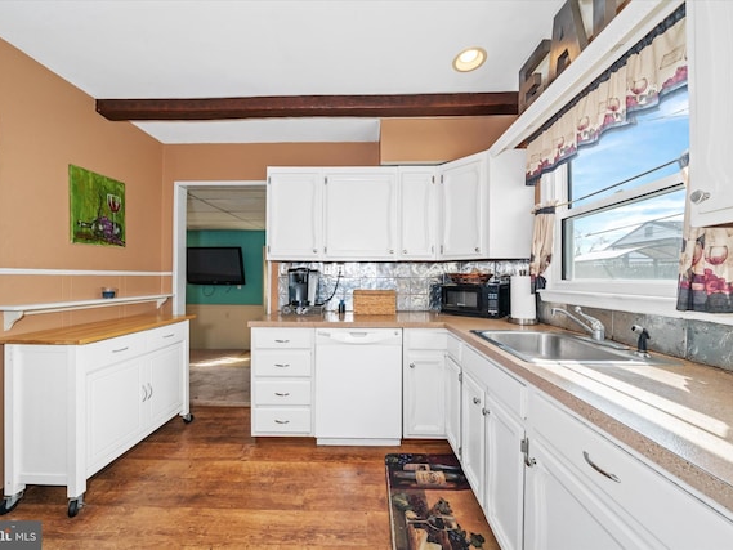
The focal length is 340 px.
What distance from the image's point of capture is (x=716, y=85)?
0.79 meters

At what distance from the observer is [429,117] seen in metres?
2.67

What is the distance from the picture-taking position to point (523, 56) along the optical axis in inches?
79.2

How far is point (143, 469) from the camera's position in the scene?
207cm

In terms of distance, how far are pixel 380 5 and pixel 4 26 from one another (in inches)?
75.8

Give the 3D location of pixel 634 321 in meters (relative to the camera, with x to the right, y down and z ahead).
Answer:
(1.16, 0.20, 1.47)

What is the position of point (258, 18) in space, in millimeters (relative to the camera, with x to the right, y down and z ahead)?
(-549, -1299, 1706)

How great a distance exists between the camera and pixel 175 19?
171 cm

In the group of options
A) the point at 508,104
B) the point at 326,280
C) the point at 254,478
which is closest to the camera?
the point at 254,478

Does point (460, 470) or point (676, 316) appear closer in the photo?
point (676, 316)

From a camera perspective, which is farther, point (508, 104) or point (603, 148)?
point (508, 104)

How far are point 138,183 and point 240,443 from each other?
7.61ft

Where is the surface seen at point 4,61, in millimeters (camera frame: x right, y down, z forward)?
(-1952, -1152, 1805)

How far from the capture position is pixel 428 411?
7.62ft

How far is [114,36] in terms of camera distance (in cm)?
183

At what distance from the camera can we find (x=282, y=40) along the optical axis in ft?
6.09

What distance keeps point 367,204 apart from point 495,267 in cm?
114

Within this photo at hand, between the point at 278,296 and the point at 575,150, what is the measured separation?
245 centimetres

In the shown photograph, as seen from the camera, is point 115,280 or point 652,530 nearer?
point 652,530

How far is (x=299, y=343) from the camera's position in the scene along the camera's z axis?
92.7 inches

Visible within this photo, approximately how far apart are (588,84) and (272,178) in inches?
84.0

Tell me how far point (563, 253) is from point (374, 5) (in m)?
1.70

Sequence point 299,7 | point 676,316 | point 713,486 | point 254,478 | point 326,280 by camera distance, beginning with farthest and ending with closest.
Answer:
point 326,280 > point 254,478 > point 299,7 > point 676,316 > point 713,486
